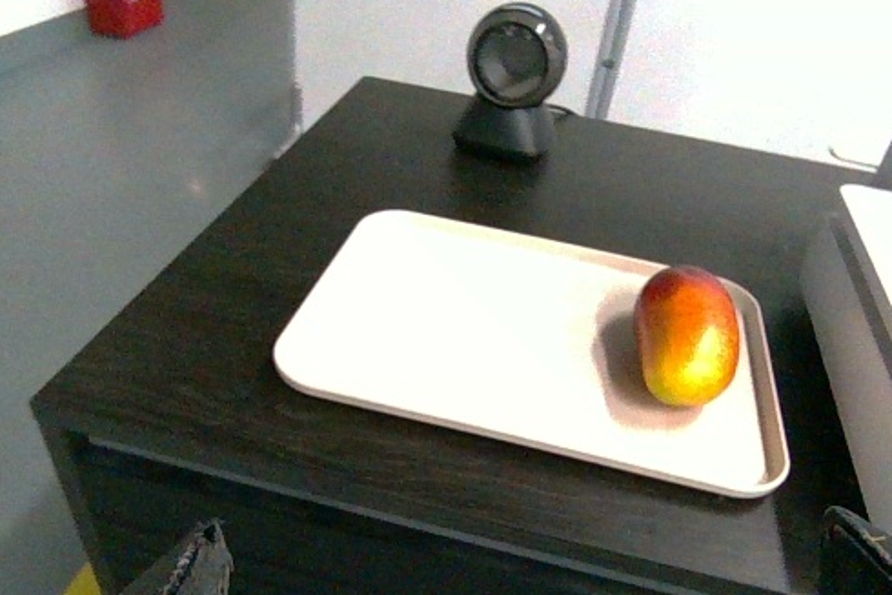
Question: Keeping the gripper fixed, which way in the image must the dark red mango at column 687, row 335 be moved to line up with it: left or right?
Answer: left

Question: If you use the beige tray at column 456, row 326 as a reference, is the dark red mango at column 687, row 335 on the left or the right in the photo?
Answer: right

